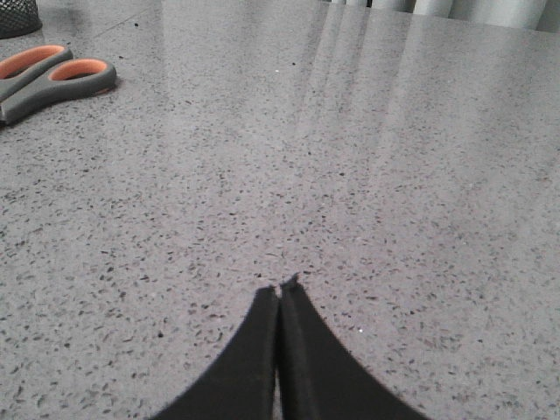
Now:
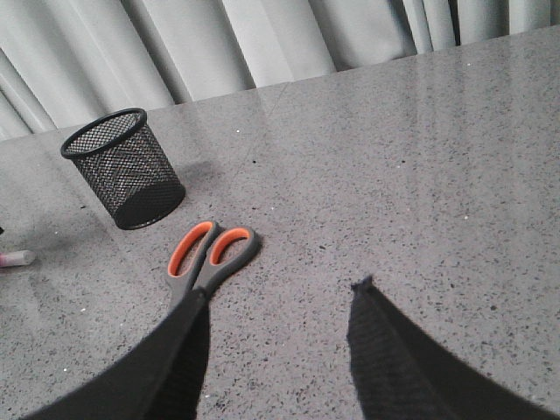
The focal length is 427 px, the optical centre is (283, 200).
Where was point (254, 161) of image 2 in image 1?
[136, 24]
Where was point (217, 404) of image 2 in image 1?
[5, 195]
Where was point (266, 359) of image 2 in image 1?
[86, 169]
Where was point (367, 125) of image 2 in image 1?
[268, 32]
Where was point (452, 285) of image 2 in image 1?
[310, 153]
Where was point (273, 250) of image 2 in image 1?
[130, 92]
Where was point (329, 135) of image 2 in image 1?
[227, 28]
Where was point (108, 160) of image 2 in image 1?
out of view
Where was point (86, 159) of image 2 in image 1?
out of view
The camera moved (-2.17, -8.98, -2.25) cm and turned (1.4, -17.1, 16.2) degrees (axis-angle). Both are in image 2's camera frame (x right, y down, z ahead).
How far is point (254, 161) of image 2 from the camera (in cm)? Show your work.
Match in image 1: (136, 24)
Lens distortion: small
With the camera's turn undone = (136, 24) rotated by (-1.4, 17.1, -16.2) degrees = (230, 75)
Shift in y = 75 − 161 = -86 px
Pixels from centre = 75 − 200 = -125 px
Depth = (focal length × move down − pixels from centre × move ahead) ÷ shift = (427 × (-8.98) − (-125) × (-2.25)) ÷ (-86) = (-3834.46 − 281.25) ÷ (-86) = -4115.71 ÷ (-86) = 47.9 cm
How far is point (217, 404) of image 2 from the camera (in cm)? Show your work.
Match in image 1: (5, 195)
Lens distortion: small
With the camera's turn undone = (5, 195) rotated by (-1.4, 17.1, -16.2) degrees = (169, 257)
Shift in y = 257 − 404 = -147 px
Pixels from centre = 257 − 200 = 57 px
Depth = (focal length × move down − pixels from centre × move ahead) ÷ shift = (427 × (-8.98) − 57 × (-2.25)) ÷ (-147) = (-3834.46 − (-128.25)) ÷ (-147) = -3706.21 ÷ (-147) = 25.2 cm
